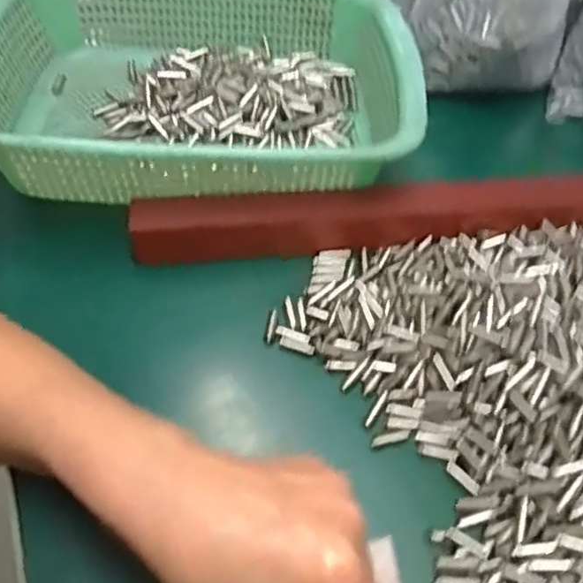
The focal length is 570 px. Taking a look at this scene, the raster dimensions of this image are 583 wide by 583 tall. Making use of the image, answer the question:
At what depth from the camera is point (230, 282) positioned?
378 mm

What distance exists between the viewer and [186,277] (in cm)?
38.2

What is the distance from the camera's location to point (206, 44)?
48.5cm

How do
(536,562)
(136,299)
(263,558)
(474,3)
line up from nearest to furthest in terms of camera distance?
(263,558)
(536,562)
(136,299)
(474,3)

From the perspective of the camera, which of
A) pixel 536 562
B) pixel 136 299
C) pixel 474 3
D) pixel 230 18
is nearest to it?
pixel 536 562

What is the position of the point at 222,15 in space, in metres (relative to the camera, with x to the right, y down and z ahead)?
(-0.059, -0.234, 0.469)

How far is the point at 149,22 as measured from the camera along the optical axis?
0.470 metres

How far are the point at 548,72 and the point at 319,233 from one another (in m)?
0.274

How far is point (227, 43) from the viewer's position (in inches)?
19.13

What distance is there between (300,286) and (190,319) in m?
0.074

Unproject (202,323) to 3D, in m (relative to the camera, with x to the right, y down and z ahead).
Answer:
(-0.057, 0.019, 0.377)

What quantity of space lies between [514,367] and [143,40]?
1.294 feet

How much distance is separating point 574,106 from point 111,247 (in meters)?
0.394

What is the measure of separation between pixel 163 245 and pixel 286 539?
0.654 feet

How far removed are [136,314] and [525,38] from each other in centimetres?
35.4

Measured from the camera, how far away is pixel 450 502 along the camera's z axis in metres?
0.303

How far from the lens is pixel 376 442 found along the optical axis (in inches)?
12.38

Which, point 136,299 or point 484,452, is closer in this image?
point 484,452

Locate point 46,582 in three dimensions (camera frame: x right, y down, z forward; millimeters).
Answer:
(-110, 129, 281)

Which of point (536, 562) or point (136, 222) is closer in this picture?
point (536, 562)

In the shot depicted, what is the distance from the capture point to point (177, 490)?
0.227 metres

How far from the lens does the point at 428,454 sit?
314 millimetres

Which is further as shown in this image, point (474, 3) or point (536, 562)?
point (474, 3)
